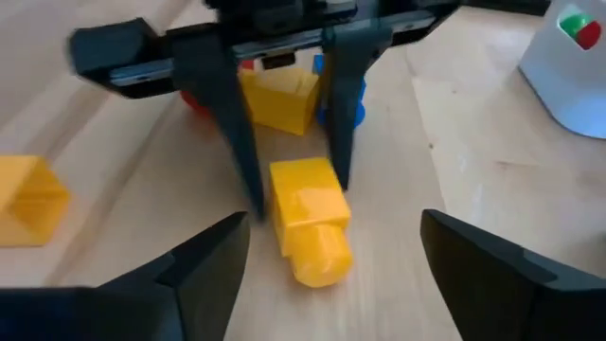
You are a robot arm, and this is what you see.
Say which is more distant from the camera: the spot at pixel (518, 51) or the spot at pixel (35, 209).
the spot at pixel (518, 51)
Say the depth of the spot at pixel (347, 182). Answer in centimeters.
17.4 centimetres
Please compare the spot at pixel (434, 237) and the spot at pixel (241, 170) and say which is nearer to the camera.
the spot at pixel (434, 237)
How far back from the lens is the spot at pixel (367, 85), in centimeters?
26.8 centimetres
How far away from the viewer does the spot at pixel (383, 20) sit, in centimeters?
14.8 centimetres
